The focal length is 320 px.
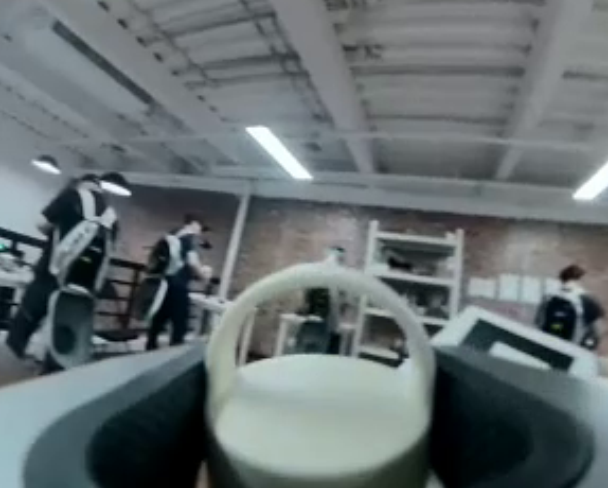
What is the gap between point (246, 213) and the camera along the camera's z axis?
4827 mm

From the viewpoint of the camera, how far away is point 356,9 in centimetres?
180.4

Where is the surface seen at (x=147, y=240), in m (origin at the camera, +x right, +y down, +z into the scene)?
(-2.692, -0.006, 5.199)

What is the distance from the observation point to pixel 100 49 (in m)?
2.20

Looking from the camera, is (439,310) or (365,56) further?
(439,310)

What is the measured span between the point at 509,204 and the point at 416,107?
1.91 meters

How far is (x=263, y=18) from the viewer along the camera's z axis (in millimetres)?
2026

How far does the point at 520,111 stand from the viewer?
218.8cm

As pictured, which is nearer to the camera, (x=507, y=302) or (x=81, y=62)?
(x=81, y=62)

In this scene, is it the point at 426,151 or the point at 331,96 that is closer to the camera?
the point at 331,96

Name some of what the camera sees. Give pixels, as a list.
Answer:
- lid (320,406)

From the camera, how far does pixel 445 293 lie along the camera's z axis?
11.254ft

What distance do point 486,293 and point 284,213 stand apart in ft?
9.50

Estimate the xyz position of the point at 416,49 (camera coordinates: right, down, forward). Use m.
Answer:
(0.863, -1.454, 2.067)

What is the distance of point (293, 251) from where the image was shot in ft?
14.67

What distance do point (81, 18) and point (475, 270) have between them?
4.79m

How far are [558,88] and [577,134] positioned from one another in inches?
33.15

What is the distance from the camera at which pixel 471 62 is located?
80.72 inches
